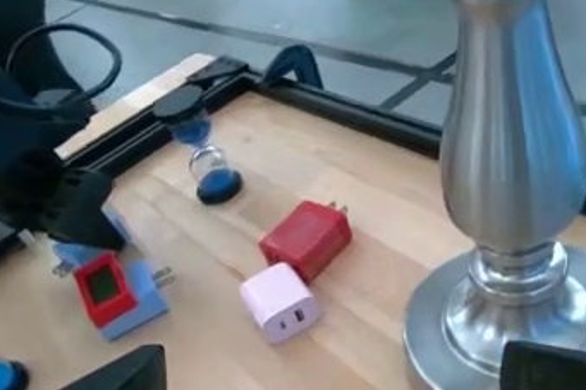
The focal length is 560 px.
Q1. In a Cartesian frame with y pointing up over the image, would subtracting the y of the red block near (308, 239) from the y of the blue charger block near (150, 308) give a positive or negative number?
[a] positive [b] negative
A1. [b] negative

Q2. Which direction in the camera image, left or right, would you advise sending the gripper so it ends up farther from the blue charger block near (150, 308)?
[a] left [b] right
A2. [b] right

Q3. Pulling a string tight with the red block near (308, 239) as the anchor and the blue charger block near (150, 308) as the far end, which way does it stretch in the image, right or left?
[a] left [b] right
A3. [a] left

